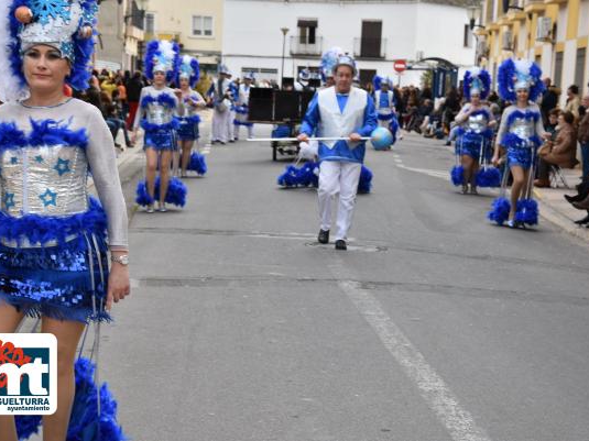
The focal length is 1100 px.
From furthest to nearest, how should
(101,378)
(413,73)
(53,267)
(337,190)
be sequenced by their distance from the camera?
1. (413,73)
2. (337,190)
3. (101,378)
4. (53,267)

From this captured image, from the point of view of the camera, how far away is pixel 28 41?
14.9ft

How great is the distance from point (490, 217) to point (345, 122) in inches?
170

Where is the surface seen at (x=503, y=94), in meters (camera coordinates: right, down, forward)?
(2.98, -1.80, 15.74)

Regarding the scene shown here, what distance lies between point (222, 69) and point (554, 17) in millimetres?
10671

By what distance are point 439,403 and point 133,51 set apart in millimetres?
67890

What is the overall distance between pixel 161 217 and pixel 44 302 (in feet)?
33.8

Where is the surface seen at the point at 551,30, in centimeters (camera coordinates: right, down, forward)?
(801, -594, 3455)

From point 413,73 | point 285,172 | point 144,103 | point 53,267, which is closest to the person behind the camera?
point 53,267

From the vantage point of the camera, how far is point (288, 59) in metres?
77.3

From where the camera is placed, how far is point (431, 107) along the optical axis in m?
44.5

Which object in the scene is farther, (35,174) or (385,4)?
(385,4)

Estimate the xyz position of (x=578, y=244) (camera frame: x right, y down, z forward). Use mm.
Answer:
(3821, 326, 14900)

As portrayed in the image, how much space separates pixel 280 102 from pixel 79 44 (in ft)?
70.1

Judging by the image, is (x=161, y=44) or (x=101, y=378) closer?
(x=101, y=378)

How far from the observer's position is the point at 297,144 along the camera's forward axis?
26.0m

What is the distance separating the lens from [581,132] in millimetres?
21466

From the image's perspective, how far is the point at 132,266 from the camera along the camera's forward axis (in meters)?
10.7

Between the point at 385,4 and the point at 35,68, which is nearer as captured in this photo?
the point at 35,68

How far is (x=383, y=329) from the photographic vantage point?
26.8 feet

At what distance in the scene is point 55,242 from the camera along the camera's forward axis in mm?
4428

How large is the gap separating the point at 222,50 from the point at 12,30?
7363 cm

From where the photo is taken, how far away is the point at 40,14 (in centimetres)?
452
